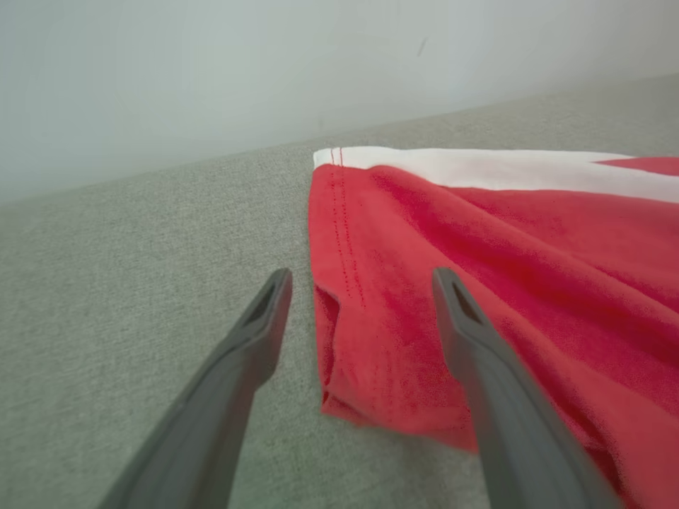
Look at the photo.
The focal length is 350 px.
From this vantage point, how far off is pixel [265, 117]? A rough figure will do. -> 37 cm
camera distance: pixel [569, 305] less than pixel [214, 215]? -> yes
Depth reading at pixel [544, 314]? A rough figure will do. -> 13 cm
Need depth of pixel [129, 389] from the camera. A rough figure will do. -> 12 cm
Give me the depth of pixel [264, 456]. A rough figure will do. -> 11 cm
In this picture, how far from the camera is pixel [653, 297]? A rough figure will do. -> 13 cm
